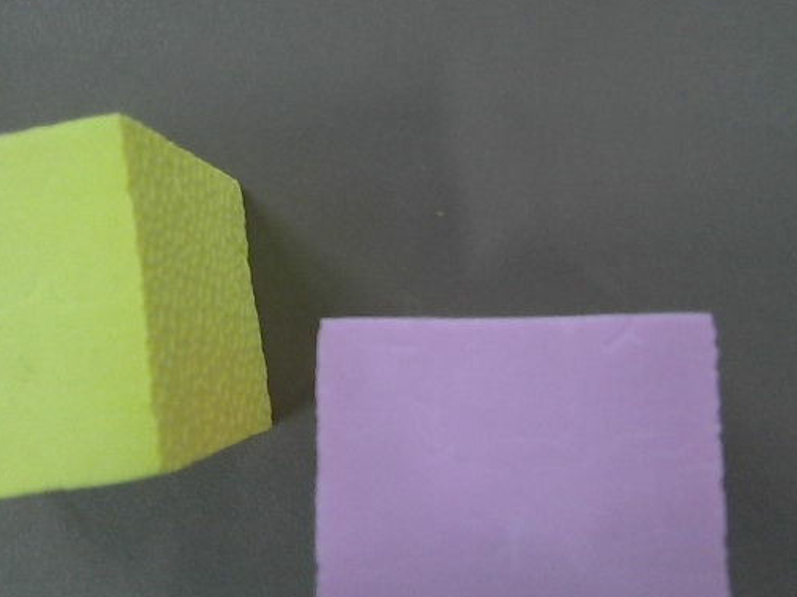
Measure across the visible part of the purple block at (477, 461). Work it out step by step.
Real size ≈ 6.2 cm
Endpoints: (318, 461), (720, 461)
Size in pixels = 720 − 318 = 402 px
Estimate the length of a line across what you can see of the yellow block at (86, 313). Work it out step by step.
Real size ≈ 6.0 cm
Endpoints: (62, 124), (109, 483)
Size in pixels = √((109 − 62)² + (483 − 124)²) = 362 px
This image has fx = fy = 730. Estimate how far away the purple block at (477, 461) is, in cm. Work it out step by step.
Depth = focal length × real size ÷ size in pixels = 730 × 6.2 ÷ 402 = 11.3 cm
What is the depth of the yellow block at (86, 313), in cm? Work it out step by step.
Depth = focal length × real size ÷ size in pixels = 730 × 6.0 ÷ 362 = 12.1 cm
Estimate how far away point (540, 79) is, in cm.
18.4
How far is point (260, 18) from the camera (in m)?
0.19
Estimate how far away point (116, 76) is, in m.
0.19
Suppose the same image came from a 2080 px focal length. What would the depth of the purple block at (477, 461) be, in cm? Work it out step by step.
Depth = focal length × real size ÷ size in pixels = 2080 × 6.2 ÷ 402 = 32.1 cm
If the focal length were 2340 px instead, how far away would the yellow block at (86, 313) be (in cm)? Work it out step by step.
Depth = focal length × real size ÷ size in pixels = 2340 × 6.0 ÷ 362 = 38.8 cm
